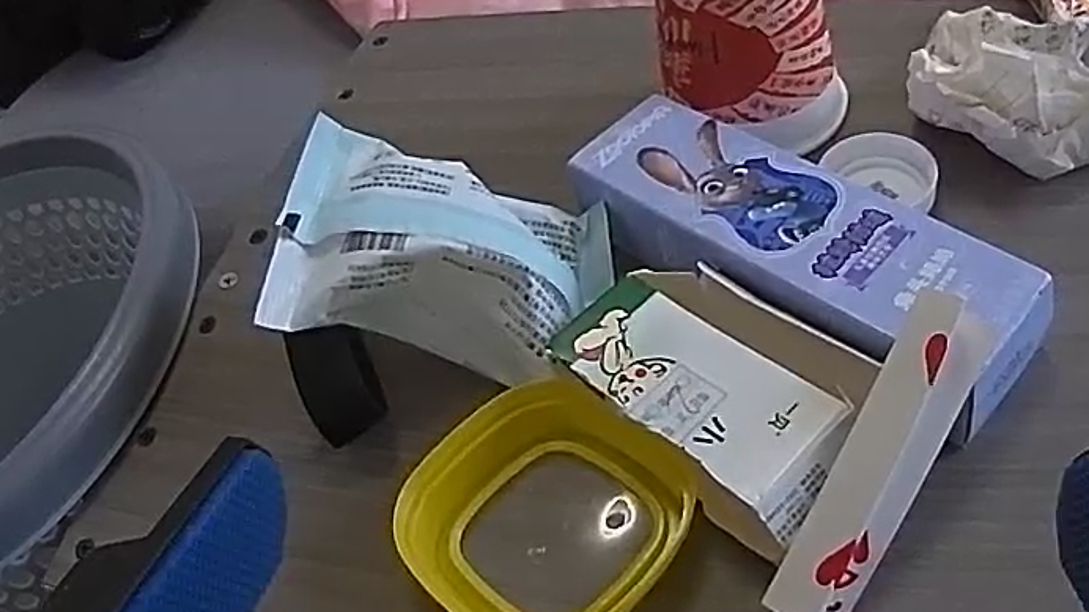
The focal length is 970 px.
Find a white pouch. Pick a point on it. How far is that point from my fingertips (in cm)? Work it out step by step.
Where the fingertips would meet: pixel (683, 446), depth ~ 12.9 cm
White pouch: pixel (422, 260), depth ~ 26.5 cm
Forward = object depth - fingertip depth = 26.5 - 12.9 = 13.6 cm
Right of the fingertips ~ -7.2 cm
Down from the fingertips ~ -1.4 cm
Distance = sqrt(forward**2 + right**2 + down**2) = sqrt(13.6**2 + (-7.2)**2 + (-1.4)**2) = 15.5 cm
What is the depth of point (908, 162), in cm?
32.3
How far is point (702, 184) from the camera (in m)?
0.290
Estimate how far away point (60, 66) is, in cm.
82.9
